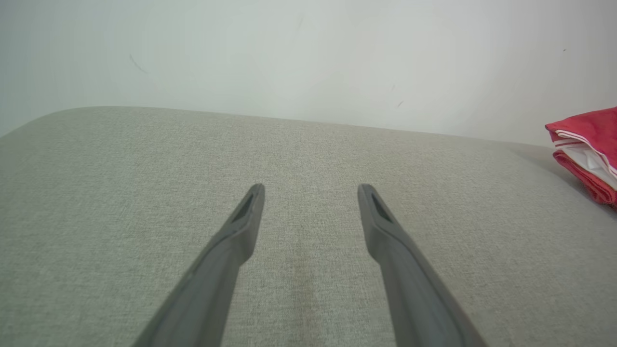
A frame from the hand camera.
Tell me the depth offset from point (442, 242) to point (300, 81). Give it in cm. -> Approx. 29.8 cm
Tell me the depth offset from point (532, 179) to point (136, 38). Give it in cm. -> Approx. 9.3 cm
Tell me the depth offset from point (106, 177) to point (109, 103). Give it in cm. -> Approx. 26.4 cm
Where along the depth axis is point (237, 93), counting from the camera, in cm? -> Approx. 49.0 cm
